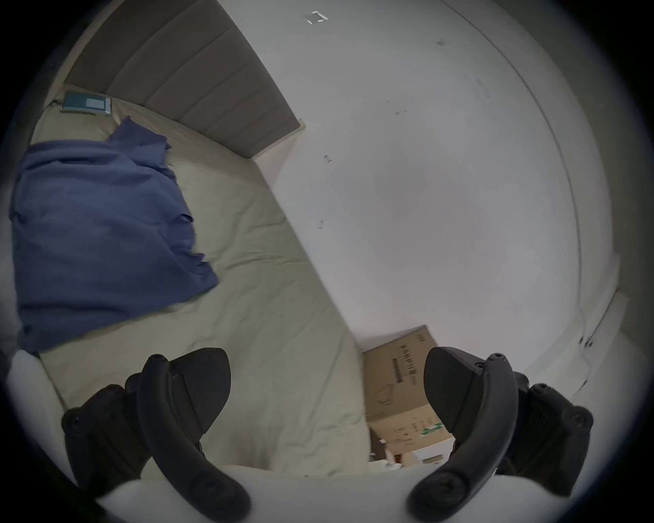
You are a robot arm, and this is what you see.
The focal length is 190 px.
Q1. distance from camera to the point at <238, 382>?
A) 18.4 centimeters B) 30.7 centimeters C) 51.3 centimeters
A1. B)

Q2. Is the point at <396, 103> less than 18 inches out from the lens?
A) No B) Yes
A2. A)

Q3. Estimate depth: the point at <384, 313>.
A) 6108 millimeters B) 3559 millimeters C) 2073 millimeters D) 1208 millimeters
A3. D)

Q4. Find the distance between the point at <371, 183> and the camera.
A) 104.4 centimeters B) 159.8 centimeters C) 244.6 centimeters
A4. A)

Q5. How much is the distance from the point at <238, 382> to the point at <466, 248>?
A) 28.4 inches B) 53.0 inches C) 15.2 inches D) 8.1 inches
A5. B)

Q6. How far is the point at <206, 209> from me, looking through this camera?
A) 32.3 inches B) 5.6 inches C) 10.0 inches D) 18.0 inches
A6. D)

